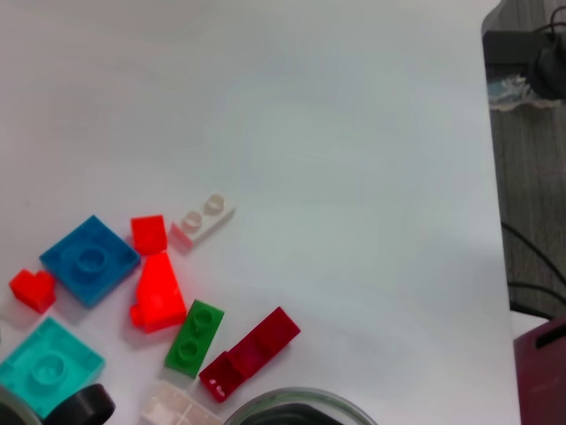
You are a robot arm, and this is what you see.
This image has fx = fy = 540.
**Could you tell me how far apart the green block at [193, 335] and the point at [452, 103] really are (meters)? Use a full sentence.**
The direct distance between the green block at [193, 335] and the point at [452, 103] works out to 0.233 metres.

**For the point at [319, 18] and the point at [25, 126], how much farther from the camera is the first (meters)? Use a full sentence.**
The point at [319, 18] is farther from the camera than the point at [25, 126] by 0.089 metres.

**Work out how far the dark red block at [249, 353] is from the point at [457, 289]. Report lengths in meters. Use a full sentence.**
Taking depth into account, the dark red block at [249, 353] and the point at [457, 289] are 0.121 metres apart.

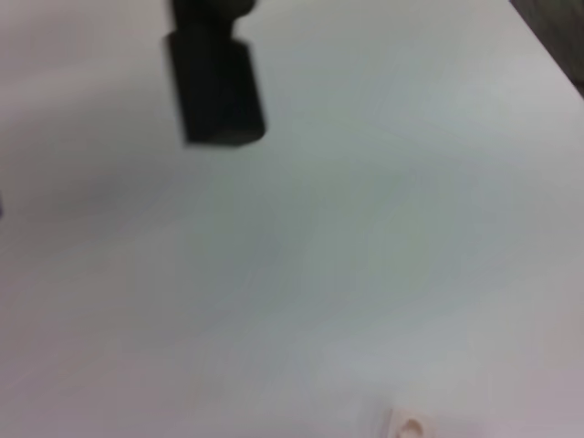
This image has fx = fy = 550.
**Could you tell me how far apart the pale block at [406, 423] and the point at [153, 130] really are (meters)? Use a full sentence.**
The direct distance between the pale block at [406, 423] and the point at [153, 130] works out to 0.178 metres.

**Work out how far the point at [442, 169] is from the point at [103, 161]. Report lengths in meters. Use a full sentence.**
Taking depth into account, the point at [442, 169] and the point at [103, 161] are 0.161 metres apart.

